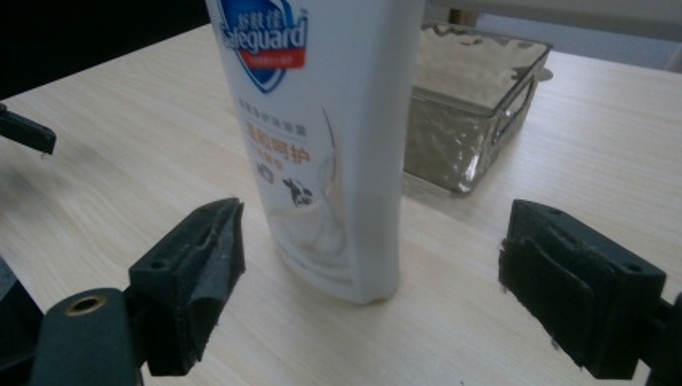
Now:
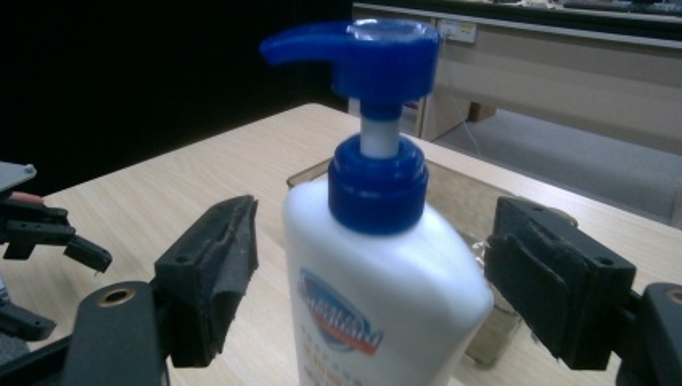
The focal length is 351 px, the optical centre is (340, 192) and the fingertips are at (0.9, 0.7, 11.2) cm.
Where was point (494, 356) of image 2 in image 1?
[469, 186]
